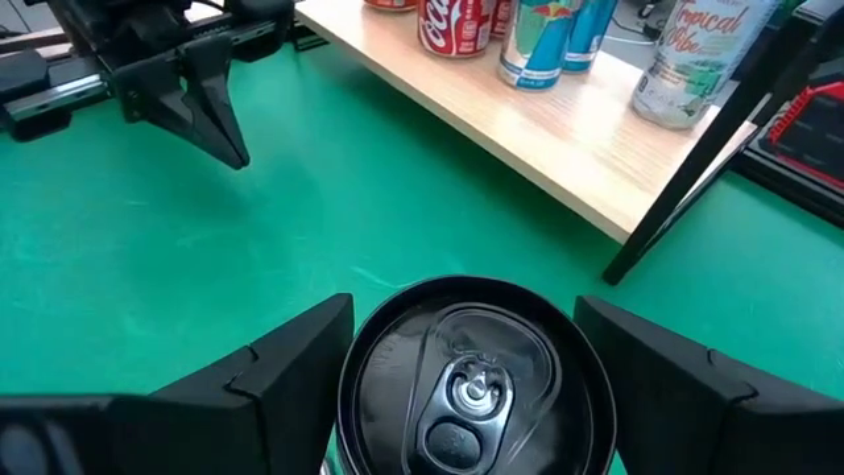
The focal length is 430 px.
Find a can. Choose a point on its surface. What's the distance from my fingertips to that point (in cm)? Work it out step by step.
Where the fingertips would meet: at (469, 312), depth: about 10.9 cm
Can: at (537, 34), depth: about 32.6 cm
Forward = object depth - fingertip depth = 32.6 - 10.9 = 21.7 cm
Right of the fingertips: about 7.4 cm
Down from the fingertips: about -17.5 cm
Distance = sqrt(forward^2 + right^2 + down^2) = sqrt(21.7^2 + 7.4^2 + (-17.5)^2) = 28.8 cm
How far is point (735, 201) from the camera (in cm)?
36.8
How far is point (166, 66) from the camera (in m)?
0.258
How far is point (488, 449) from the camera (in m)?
0.080
